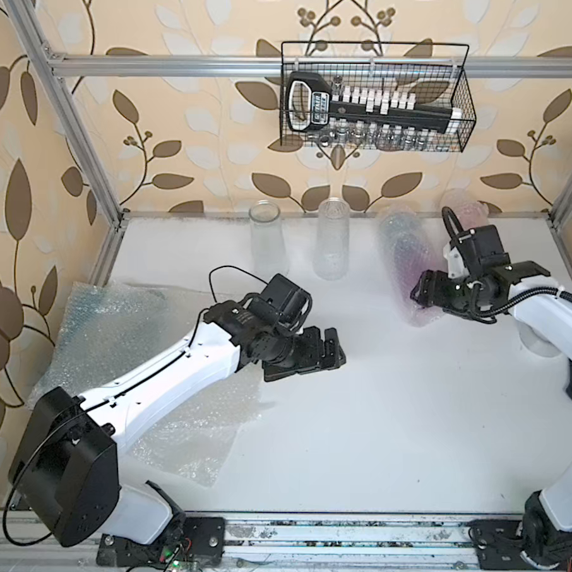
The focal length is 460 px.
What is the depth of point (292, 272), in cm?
111.6
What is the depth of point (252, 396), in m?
0.899
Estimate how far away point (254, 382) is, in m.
0.925
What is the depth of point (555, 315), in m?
0.575
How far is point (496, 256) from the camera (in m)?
0.731
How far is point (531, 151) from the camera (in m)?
1.117
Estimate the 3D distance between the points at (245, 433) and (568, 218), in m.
0.988
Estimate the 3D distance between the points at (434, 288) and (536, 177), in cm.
56.0
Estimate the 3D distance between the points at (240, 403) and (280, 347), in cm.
28.1
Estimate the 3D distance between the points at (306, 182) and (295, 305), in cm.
59.1
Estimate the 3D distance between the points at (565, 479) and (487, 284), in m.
0.271
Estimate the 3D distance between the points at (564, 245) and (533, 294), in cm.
73.4
